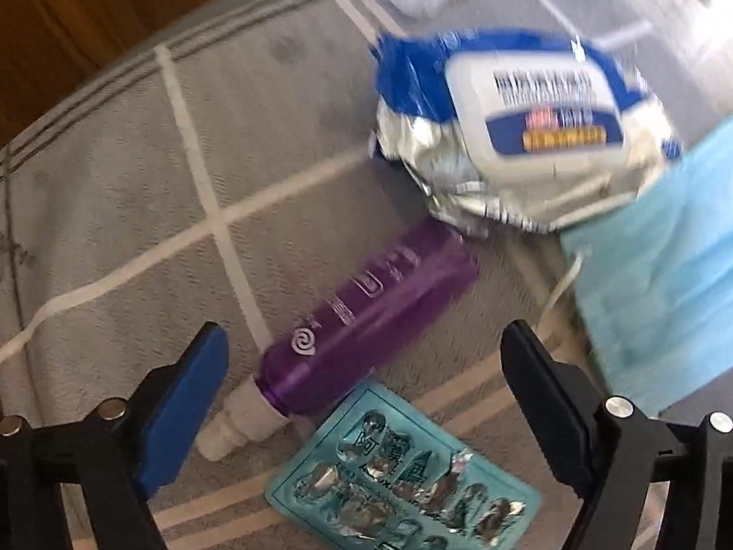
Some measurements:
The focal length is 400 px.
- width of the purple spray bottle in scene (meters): 0.03
